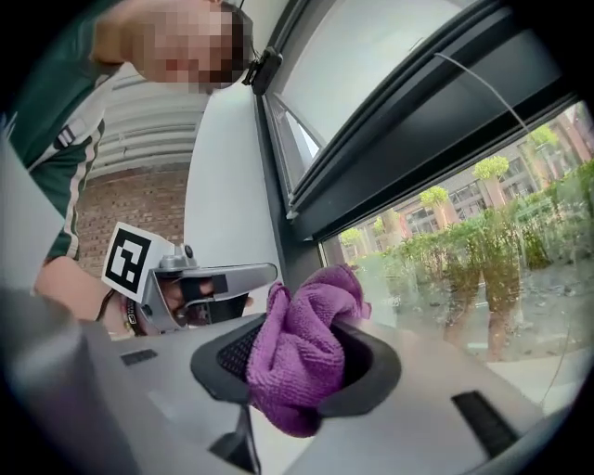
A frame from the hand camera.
whats closer to the camera point (420, 280) or the cloth @ (302, 351)
Reply in plain English.
Answer: the cloth @ (302, 351)
Which is nearer to the camera, would you say: point (405, 162) or point (350, 163)? Reply in plain English.
Answer: Pretty sure it's point (405, 162).
Guess how far point (171, 235) is from the lens. Reply in plain English.
Answer: Estimated at 112.5cm.
depth from camera for point (252, 167)
Reply in plain English.
Answer: Maybe 43.1cm.
How far does the camera sit from point (315, 211)? Reply in plain English.
Answer: About 29.6cm.
